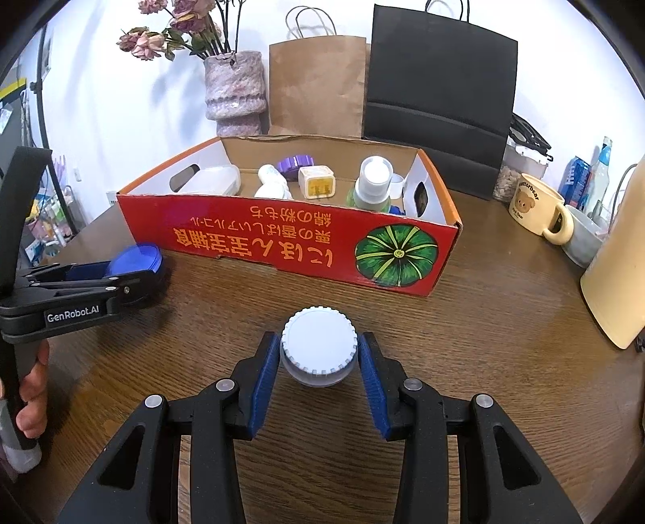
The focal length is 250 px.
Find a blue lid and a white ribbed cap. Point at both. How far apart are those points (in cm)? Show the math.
Blue lid: pixel (140, 257), depth: about 18.5 cm
White ribbed cap: pixel (319, 337), depth: about 11.4 cm
Difference in the image plane: about 17.2 cm
Depth difference = 18.5 - 11.4 = 7.1 cm
Distance = sqrt(difference in the image plane^2 + depth difference^2) = sqrt(17.2^2 + 7.1^2) = 18.6 cm
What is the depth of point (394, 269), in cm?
17.7
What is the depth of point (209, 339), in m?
0.158
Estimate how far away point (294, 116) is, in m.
0.422
